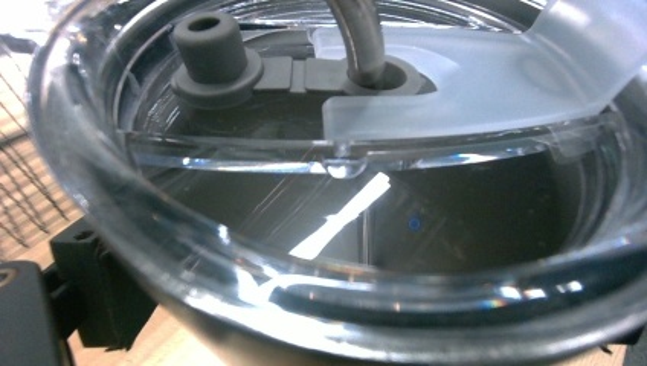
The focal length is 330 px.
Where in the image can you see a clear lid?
(414, 223)

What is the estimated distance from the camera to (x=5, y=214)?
9.16 inches

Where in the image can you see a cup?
(365, 229)

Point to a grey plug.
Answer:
(209, 54)

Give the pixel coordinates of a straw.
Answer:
(359,38)
